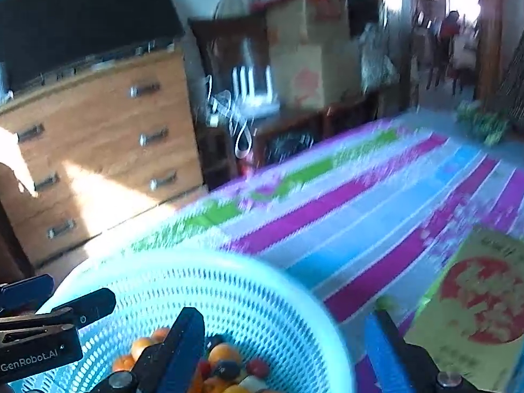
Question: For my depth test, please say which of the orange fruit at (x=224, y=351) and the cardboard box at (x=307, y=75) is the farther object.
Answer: the cardboard box

